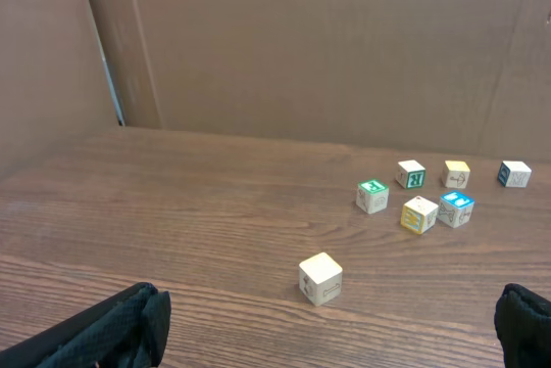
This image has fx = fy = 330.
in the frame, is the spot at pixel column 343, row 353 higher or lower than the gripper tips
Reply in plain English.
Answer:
In the frame, the spot at pixel column 343, row 353 appears lower than the gripper tips.
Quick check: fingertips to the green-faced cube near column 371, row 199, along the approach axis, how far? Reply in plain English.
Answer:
The forward distance from the fingertips along the gripper's axis to the green-faced cube near column 371, row 199 is 0.296m.
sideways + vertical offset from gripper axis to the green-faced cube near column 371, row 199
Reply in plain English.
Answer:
Aligning the claw with the green-faced cube near column 371, row 199 in the gripper's frame takes 0.065m right and 0.127m down.
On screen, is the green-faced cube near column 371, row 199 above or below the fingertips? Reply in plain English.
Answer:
The green-faced cube near column 371, row 199 appears above the fingertips in the picture.
